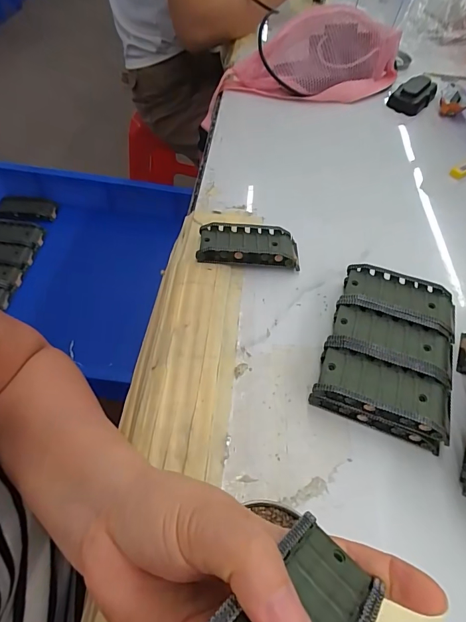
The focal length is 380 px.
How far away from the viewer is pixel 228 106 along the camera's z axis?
572 mm

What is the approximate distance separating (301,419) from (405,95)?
54.5 cm

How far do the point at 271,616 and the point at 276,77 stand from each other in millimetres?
616

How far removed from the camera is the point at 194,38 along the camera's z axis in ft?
2.434

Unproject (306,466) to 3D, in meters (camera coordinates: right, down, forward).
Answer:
(0.051, 0.107, 0.269)

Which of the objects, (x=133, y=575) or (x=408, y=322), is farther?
(x=408, y=322)

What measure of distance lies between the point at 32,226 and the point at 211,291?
49.2 cm

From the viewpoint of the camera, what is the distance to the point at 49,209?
0.708m

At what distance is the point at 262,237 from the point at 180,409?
7.37 inches

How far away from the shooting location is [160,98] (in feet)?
2.941

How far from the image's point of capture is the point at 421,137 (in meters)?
0.612

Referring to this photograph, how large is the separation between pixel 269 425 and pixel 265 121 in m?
0.506

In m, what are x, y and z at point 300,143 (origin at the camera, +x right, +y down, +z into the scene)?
(0.116, -0.287, 0.634)

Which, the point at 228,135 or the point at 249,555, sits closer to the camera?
the point at 249,555

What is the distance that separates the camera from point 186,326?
319 mm

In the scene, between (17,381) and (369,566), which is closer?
(369,566)

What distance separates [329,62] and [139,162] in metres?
1.051

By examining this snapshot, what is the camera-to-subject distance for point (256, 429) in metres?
0.282

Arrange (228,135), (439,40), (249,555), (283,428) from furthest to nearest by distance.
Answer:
(439,40)
(228,135)
(283,428)
(249,555)

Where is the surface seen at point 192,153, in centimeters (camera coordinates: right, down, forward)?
(-10.1, -40.6, 96.3)

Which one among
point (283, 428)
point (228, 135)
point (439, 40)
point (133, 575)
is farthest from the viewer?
point (439, 40)

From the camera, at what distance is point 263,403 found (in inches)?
11.54

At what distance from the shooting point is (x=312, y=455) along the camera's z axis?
0.274m
